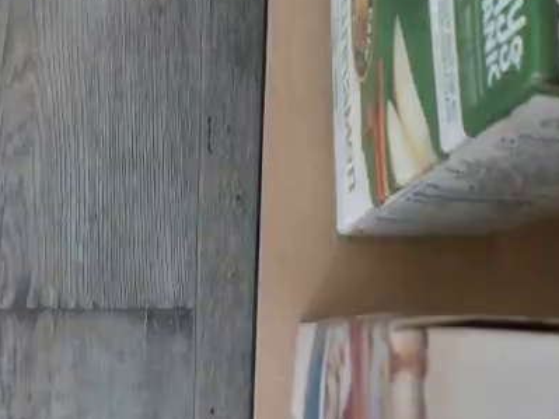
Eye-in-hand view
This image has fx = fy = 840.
[request] Out of point <23, 192> and point <520, 140>, which is closer in?
[reply] point <520, 140>
[request] If you measured from the camera, how much farther would point <38, 11> be than point <336, 230>?
[reply] 9.3 cm
[request] Which lies at the greater depth: point <18, 44> or point <463, 289>?
[reply] point <18, 44>
[request] Point <18, 44> to point <338, 30>, how far?
[reply] 18.4 cm
